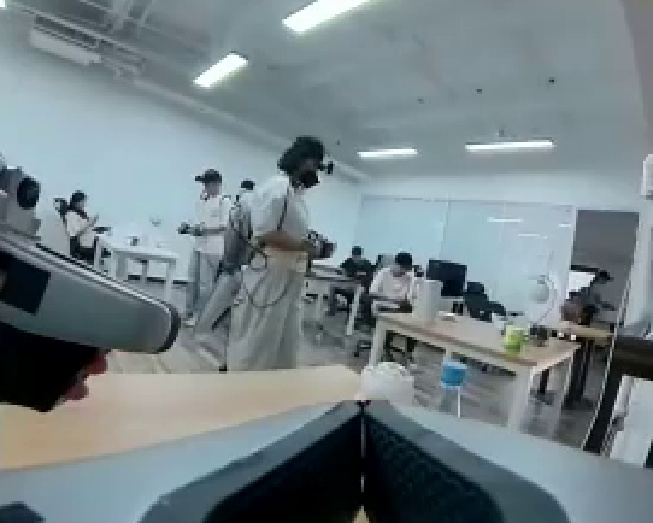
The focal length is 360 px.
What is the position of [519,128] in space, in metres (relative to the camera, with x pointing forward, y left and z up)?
(4.931, -2.977, 2.047)

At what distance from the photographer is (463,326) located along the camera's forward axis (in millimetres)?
2174

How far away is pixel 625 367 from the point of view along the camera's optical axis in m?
0.594

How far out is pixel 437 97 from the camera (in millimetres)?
4991

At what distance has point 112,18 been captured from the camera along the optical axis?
3.842 metres

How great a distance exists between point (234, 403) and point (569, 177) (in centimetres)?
556.6

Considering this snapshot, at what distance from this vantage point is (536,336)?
1.996 m

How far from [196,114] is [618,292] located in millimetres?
6847

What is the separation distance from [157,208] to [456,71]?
4.749m

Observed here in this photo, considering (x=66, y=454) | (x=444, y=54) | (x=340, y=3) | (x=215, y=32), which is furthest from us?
(x=215, y=32)

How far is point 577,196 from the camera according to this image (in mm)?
4436

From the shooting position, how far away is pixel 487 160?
17.530 ft

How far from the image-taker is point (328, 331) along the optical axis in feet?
15.790

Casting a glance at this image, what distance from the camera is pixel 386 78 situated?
15.734 feet

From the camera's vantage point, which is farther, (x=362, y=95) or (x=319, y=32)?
(x=362, y=95)

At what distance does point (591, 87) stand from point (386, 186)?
3660 millimetres

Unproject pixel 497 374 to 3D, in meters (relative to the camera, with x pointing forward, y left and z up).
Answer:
(3.781, -1.913, -1.316)

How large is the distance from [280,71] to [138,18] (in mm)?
2189

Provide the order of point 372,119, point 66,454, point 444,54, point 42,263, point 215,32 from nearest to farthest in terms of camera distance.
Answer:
point 42,263 → point 66,454 → point 444,54 → point 215,32 → point 372,119

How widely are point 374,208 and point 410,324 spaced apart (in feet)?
14.888

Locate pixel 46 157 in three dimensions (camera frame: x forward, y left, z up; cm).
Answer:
(434.5, 392.5, 136.1)

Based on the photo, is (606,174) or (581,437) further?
(606,174)

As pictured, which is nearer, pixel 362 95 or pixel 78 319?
pixel 78 319
